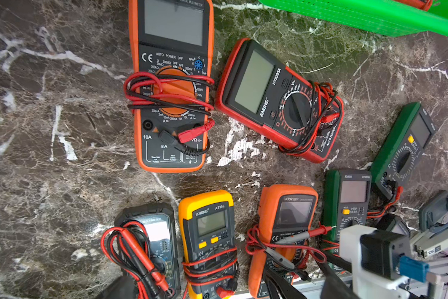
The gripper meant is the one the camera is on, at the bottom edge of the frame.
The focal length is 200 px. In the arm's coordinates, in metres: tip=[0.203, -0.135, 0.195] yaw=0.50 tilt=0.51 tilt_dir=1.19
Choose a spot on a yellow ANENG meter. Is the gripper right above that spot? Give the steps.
Yellow ANENG meter: pixel (210, 265)
Where the gripper would land: (173, 195)
Offset right in the picture ≈ 0.037 m
Offset up in the picture ≈ -0.077 m
Picture right, in the arm's axes = (cos(yaw), sin(yaw)) = (cos(0.50), sin(0.50)) = (0.878, 0.479)
Picture up, in the arm's axes = (-sin(yaw), cos(yaw)) = (-0.479, 0.878)
Move = offset right × picture right + offset up × picture up = 0.037 × (0.878, 0.479) + (-0.077) × (-0.479, 0.878) = (0.069, -0.050) m
Target = tip + move = (0.203, -0.135) + (0.069, -0.050) = (0.272, -0.185) m
Length of the move = √(0.069² + (-0.050)²) = 0.085 m
Lined up (within 0.02 m)? 0.085 ≥ 0.02, so no
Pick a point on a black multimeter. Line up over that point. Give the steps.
Black multimeter: pixel (155, 215)
Where the gripper would land: (173, 195)
Offset right in the picture ≈ -0.024 m
Offset up in the picture ≈ -0.014 m
Picture right, in the arm's axes = (cos(yaw), sin(yaw)) = (cos(0.50), sin(0.50)) = (0.878, 0.479)
Picture up, in the arm's axes = (-sin(yaw), cos(yaw)) = (-0.479, 0.878)
Move = offset right × picture right + offset up × picture up = -0.024 × (0.878, 0.479) + (-0.014) × (-0.479, 0.878) = (-0.014, -0.024) m
Target = tip + move = (0.203, -0.135) + (-0.014, -0.024) = (0.189, -0.159) m
Length of the move = √((-0.014)² + (-0.024)²) = 0.028 m
Lined up before the move (within 0.02 m)? 0.028 ≥ 0.02, so no
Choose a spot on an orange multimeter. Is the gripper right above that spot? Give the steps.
Orange multimeter: pixel (171, 23)
Where the gripper would land: (173, 195)
Offset right in the picture ≈ 0.000 m
Offset up in the picture ≈ 0.170 m
Picture right, in the arm's axes = (cos(yaw), sin(yaw)) = (cos(0.50), sin(0.50)) = (0.878, 0.479)
Picture up, in the arm's axes = (-sin(yaw), cos(yaw)) = (-0.479, 0.878)
Move = offset right × picture right + offset up × picture up = 0.000 × (0.878, 0.479) + 0.170 × (-0.479, 0.878) = (-0.081, 0.149) m
Target = tip + move = (0.203, -0.135) + (-0.081, 0.149) = (0.122, 0.014) m
Length of the move = √((-0.081)² + 0.149²) = 0.170 m
Lined up (within 0.02 m)? 0.170 ≥ 0.02, so no
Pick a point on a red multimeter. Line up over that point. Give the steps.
Red multimeter: pixel (264, 95)
Where the gripper would land: (173, 195)
Offset right in the picture ≈ 0.110 m
Offset up in the picture ≈ 0.116 m
Picture right, in the arm's axes = (cos(yaw), sin(yaw)) = (cos(0.50), sin(0.50)) = (0.878, 0.479)
Picture up, in the arm's axes = (-sin(yaw), cos(yaw)) = (-0.479, 0.878)
Move = offset right × picture right + offset up × picture up = 0.110 × (0.878, 0.479) + 0.116 × (-0.479, 0.878) = (0.041, 0.155) m
Target = tip + move = (0.203, -0.135) + (0.041, 0.155) = (0.244, 0.020) m
Length of the move = √(0.041² + 0.155²) = 0.160 m
Lined up before the move (within 0.02 m)? 0.160 ≥ 0.02, so no
